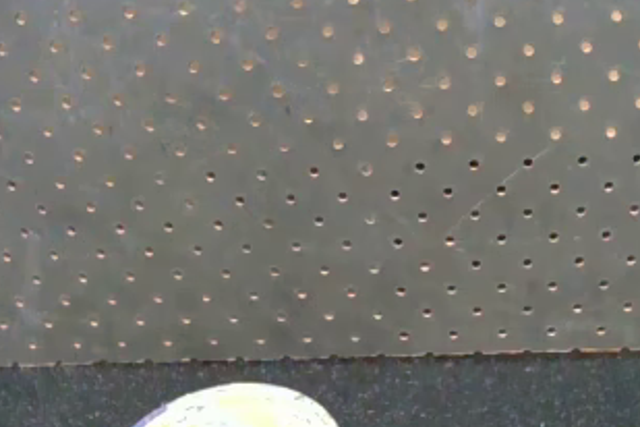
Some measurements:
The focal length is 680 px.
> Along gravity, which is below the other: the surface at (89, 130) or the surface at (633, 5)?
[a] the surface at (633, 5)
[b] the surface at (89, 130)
[b]
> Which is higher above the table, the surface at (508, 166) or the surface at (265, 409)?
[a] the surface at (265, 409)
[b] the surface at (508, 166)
[b]
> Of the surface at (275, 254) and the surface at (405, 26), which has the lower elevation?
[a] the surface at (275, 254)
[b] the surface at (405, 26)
[a]
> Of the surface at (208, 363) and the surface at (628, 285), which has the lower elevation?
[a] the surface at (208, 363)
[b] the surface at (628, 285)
[a]
